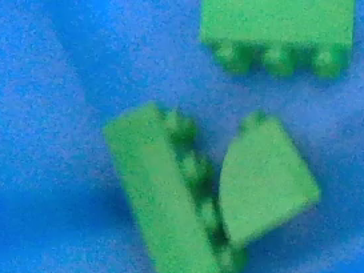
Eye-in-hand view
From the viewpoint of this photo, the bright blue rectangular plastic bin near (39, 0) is 217 mm away.
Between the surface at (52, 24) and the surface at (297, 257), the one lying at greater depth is the surface at (52, 24).
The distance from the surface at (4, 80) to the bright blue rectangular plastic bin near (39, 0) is 65 mm.
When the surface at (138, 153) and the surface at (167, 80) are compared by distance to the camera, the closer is the surface at (138, 153).
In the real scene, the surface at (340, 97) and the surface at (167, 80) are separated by 65 mm, point to point.
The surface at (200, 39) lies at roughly 167 mm from the camera.
